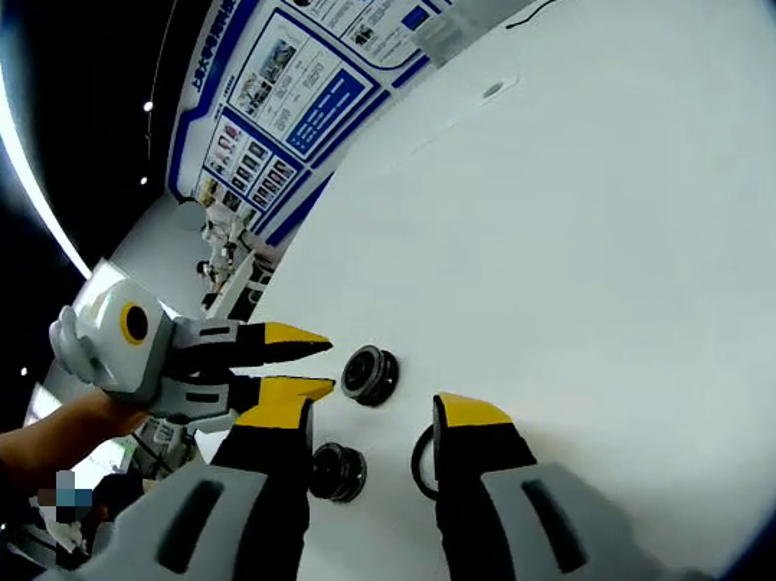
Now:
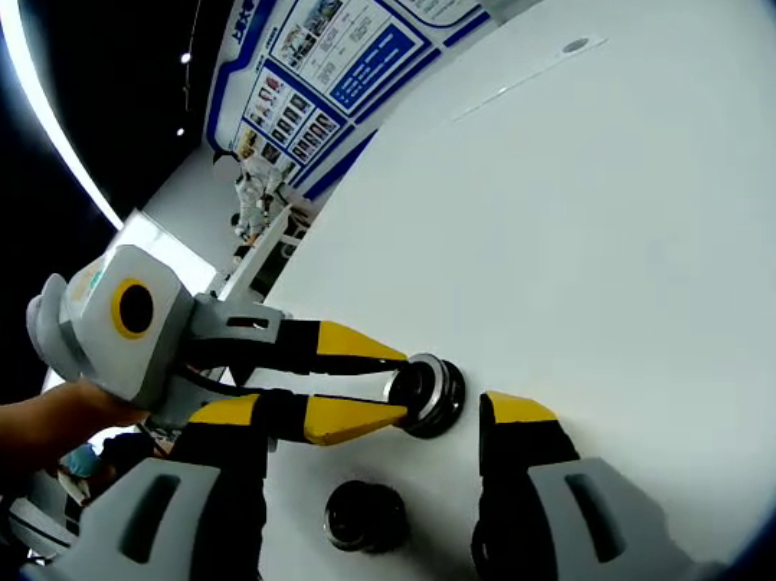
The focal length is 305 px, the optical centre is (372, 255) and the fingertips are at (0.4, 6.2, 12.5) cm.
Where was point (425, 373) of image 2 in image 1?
[367, 359]
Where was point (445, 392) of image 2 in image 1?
[381, 371]
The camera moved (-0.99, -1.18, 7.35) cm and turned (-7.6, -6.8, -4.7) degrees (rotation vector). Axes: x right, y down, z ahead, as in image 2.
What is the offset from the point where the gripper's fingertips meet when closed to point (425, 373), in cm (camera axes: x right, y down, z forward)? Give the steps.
In image 1: (367, 359)
Lens distortion: small
Corrected for the turn = (367, 359) rotated by (7.6, 6.8, 4.7) degrees = (396, 317)
Parallax in y = 317 - 373 = -56 px
Pixels from centre = 317 - 255 = 62 px
Depth = (focal length * move down - pixels from centre * move ahead) / parallax = (305 * (-1.18) - 62 * 7.35) / (-56) = (-359.9 - 455.7) / (-56) = -815.6 / (-56) = 14.6 cm
Right of the camera ≈ 2.7 cm
Down from the camera ≈ 6.0 cm
Offset = (right, down, depth) - fingertips = (2.7, 6.0, 14.6) - (0.4, 6.2, 12.5) = (2.3, -0.2, 2.1) cm
Between the fingers? no
